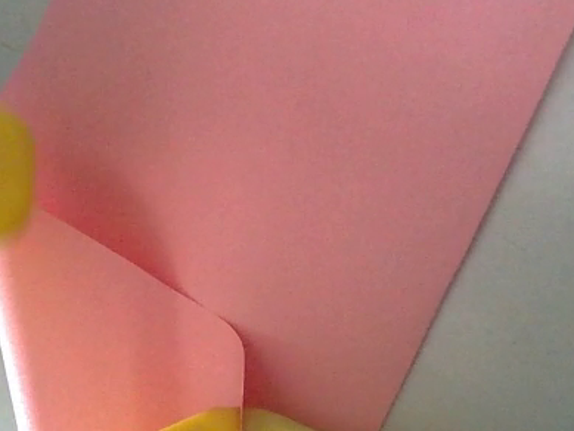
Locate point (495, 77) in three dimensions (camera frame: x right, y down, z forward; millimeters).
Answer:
(30, -20, 86)

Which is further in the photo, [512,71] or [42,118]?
[42,118]

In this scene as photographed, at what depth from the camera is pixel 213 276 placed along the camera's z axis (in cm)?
10.2

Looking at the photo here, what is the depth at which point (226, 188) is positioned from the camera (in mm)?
102

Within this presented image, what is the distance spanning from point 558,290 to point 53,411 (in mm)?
94

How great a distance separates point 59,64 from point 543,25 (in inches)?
3.62

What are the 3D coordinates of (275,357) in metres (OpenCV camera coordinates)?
(-0.002, 0.024, 0.096)

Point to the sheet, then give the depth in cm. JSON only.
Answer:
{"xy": [354, 114], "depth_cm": 9.4}

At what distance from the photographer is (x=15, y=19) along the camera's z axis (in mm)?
128

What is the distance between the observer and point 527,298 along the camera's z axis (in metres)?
0.08

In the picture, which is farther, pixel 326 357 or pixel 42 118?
pixel 42 118

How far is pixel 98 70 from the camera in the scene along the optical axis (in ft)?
0.38

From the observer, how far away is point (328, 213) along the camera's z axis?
94 millimetres

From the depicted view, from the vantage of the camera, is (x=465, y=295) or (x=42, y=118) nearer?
(x=465, y=295)

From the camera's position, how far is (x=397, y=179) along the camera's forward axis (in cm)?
9.0

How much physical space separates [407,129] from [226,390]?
0.05 meters

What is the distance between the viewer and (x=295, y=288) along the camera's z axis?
0.10 meters
